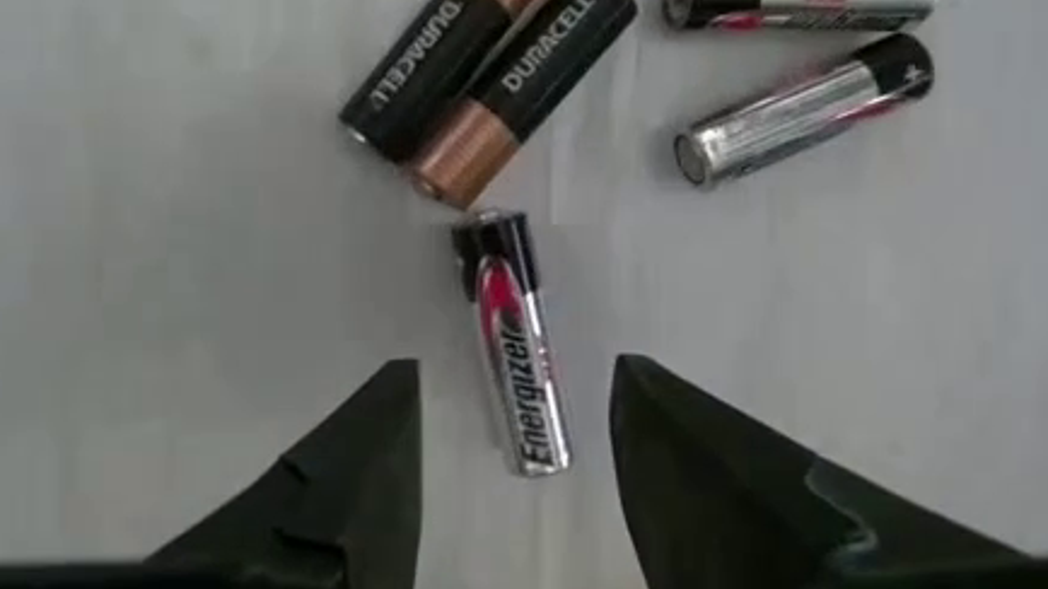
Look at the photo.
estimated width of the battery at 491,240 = 12 millimeters.
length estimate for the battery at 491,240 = 50 millimeters.
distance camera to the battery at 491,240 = 140 millimeters.
